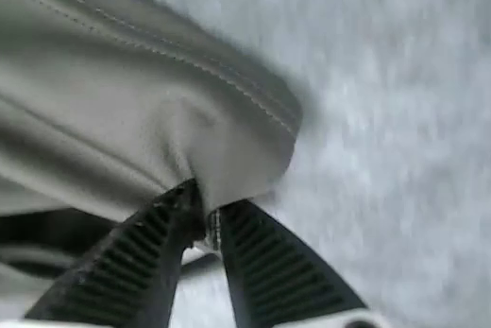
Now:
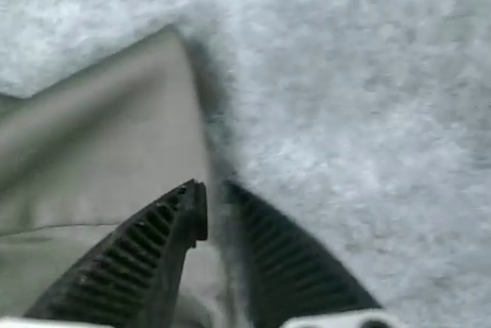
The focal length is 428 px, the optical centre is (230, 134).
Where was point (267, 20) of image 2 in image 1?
out of view
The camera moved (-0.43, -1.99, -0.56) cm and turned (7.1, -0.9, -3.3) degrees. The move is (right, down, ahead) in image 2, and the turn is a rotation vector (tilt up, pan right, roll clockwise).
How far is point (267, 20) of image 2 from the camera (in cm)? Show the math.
Same point in image 1: out of view, so can't triangulate
Depth by eye ≈ 12.7 cm
